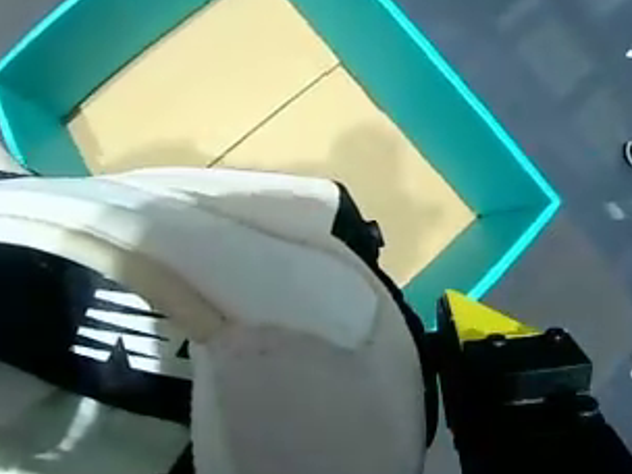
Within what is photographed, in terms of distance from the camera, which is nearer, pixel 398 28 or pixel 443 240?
pixel 398 28

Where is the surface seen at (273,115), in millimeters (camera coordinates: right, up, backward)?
(-43, 117, -420)

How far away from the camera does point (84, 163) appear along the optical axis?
1.336 ft

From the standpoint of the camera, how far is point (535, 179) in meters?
0.292

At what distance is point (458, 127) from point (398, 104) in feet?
0.253

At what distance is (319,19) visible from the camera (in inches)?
15.27

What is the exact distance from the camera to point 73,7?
27.9cm

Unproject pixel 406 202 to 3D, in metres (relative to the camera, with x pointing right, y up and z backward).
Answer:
(0.088, 0.033, -0.425)

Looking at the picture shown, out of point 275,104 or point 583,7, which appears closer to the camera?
point 275,104

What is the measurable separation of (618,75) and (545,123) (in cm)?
25.7

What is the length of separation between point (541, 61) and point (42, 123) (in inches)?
33.93

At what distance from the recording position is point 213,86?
416 millimetres

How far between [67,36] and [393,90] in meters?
0.296

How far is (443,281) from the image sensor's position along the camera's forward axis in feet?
1.160

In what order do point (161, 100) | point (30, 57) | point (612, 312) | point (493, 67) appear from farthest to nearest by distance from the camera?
point (493, 67) > point (612, 312) > point (161, 100) > point (30, 57)

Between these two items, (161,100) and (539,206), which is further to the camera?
(161,100)

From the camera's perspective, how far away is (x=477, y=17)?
751mm

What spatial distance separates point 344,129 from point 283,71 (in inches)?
3.35

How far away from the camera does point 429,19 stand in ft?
2.458

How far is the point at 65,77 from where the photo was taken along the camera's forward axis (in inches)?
13.87

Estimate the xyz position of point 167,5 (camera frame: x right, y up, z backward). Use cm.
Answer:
(-15.4, 21.1, -36.9)

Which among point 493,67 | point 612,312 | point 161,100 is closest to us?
point 161,100

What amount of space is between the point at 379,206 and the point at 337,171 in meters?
0.053
